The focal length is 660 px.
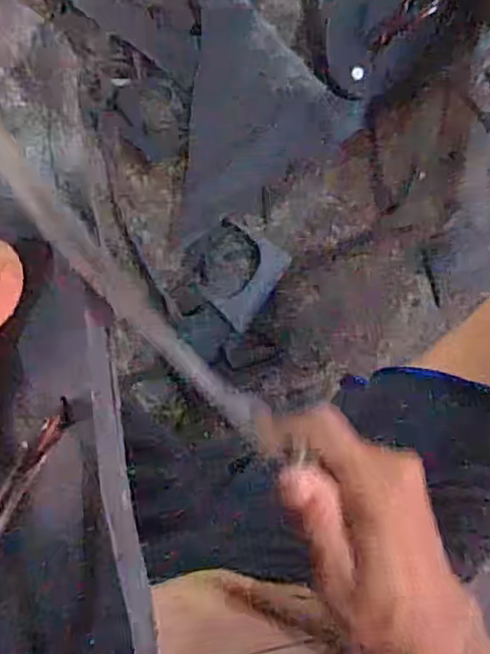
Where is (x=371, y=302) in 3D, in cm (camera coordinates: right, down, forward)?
(13.5, -2.8, 68.8)

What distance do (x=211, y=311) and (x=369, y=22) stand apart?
1.075 feet

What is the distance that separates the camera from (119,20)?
643 mm

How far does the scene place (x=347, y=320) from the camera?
2.266ft

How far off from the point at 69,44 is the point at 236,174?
20.1 centimetres

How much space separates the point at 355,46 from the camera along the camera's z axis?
2.075 ft

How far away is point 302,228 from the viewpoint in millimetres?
683

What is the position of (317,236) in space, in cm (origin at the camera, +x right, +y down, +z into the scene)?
(7.9, -9.8, 68.6)

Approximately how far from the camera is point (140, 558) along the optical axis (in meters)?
0.266

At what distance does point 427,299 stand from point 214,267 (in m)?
0.225

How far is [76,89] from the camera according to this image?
2.125ft

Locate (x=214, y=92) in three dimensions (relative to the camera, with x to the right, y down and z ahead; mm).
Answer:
(-29, -238, 655)

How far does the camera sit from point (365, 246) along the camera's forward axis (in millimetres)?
688

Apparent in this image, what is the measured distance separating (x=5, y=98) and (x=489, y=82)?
0.468m

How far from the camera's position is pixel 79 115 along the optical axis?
2.136ft

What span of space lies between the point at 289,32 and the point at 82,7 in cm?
20.2

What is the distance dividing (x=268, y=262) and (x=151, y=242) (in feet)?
0.398

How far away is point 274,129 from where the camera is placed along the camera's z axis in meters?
0.658
